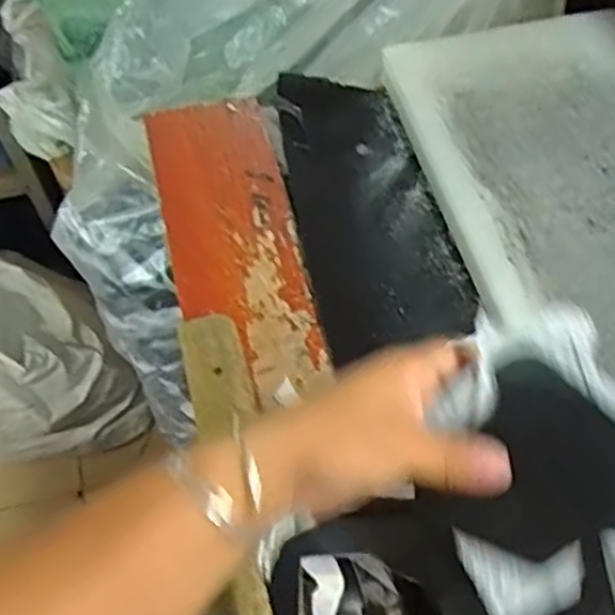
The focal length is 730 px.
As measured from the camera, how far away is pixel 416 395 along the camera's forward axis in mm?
358

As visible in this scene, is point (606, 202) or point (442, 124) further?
point (442, 124)

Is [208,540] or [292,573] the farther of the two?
[292,573]

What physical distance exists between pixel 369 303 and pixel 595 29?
406mm

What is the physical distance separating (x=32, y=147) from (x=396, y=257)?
92.3 cm

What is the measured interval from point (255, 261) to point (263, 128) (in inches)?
6.44

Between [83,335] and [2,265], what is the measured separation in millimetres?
213

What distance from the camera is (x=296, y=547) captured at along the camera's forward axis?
0.42 metres

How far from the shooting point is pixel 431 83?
73.6 centimetres

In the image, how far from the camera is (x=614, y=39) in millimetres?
755

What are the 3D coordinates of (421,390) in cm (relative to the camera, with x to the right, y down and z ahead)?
(5.8, 4.2, 36.1)

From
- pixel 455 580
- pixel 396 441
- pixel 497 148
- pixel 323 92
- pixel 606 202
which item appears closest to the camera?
pixel 396 441

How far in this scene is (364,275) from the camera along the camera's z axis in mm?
627

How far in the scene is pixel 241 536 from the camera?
34.9 centimetres

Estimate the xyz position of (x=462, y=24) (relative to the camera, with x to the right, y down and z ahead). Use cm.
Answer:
(16.5, -29.2, 79.8)

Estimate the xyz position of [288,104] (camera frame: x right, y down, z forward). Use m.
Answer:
(-0.015, -0.190, 0.742)

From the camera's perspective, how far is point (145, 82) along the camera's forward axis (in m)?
0.94

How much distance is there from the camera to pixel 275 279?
625 mm

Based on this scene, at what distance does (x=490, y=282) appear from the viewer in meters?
0.58

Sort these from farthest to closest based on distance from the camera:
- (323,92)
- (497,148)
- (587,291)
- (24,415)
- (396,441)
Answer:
(24,415)
(323,92)
(497,148)
(587,291)
(396,441)

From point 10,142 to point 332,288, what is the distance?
3.753ft

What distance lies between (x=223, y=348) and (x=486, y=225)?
244 mm
